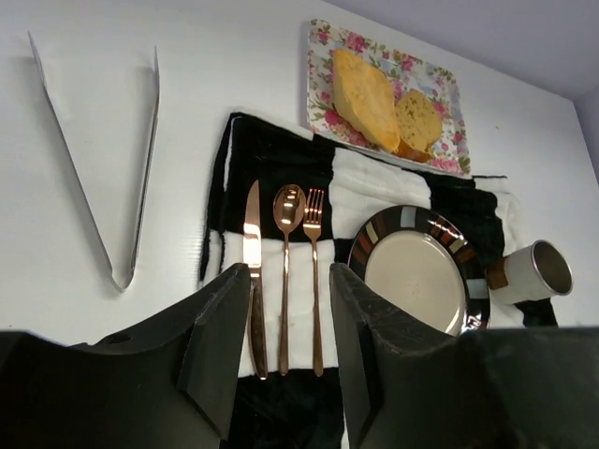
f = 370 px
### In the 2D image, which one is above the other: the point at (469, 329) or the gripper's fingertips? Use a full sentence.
The gripper's fingertips appear above the point at (469, 329) in the 2D image.

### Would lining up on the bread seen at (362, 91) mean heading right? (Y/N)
Y

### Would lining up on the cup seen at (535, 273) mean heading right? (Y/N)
Y

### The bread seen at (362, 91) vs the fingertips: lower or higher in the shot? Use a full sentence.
The bread seen at (362, 91) is higher in the shot.

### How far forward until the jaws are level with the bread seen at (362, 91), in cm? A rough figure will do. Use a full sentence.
The axial distance from the jaws to the bread seen at (362, 91) is 37 centimetres.

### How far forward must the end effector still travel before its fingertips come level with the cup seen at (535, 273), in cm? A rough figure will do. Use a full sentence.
Measured along the approach axis, the fingertips are short of the cup seen at (535, 273) by 17 centimetres.

